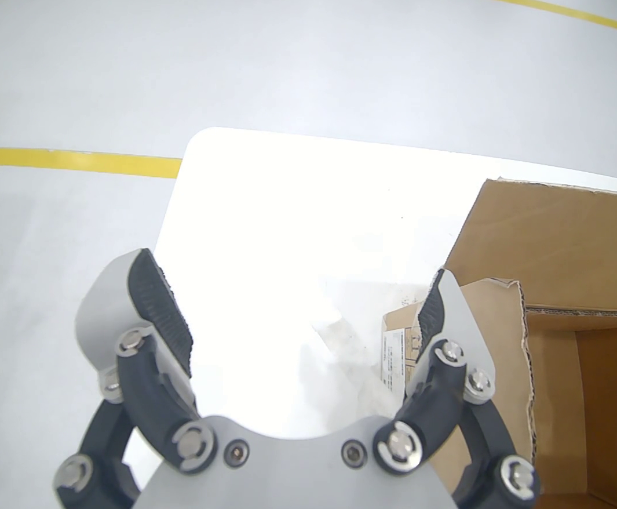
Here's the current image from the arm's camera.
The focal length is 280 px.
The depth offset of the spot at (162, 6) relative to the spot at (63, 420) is 0.6 meters.
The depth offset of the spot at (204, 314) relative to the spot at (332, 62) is -1.0 meters.
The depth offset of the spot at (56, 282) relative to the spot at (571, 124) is -0.3 meters.
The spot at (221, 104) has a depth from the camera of 1.3 meters.
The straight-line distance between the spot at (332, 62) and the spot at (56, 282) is 1.6 meters.
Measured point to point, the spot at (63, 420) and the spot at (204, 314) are 1.0 meters apart.
